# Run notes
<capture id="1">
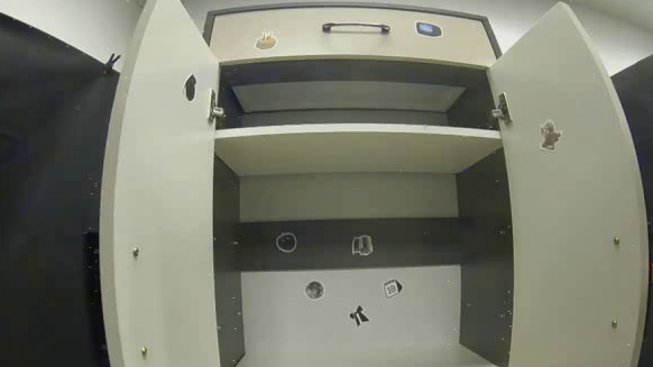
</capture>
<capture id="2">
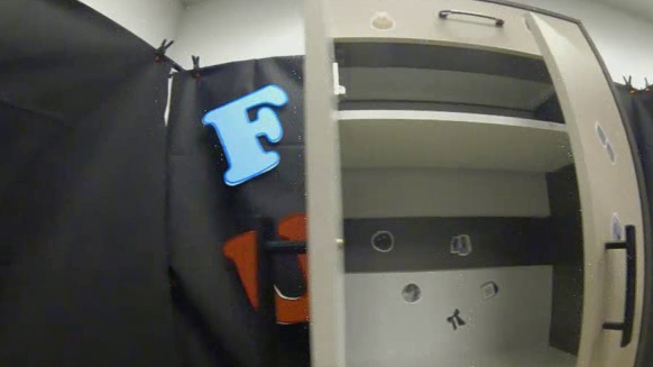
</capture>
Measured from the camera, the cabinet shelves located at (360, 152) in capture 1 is 661 millimeters away.
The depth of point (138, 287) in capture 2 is 866 millimeters.
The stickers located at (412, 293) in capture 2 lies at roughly 677 millimeters from the camera.
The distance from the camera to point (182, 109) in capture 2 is 1151 millimeters.
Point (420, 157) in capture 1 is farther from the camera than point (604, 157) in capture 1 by 383 millimeters.
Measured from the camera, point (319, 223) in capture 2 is 192 millimeters away.
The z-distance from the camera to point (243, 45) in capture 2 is 1558 millimeters.
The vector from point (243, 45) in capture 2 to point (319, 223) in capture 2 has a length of 1614 millimeters.
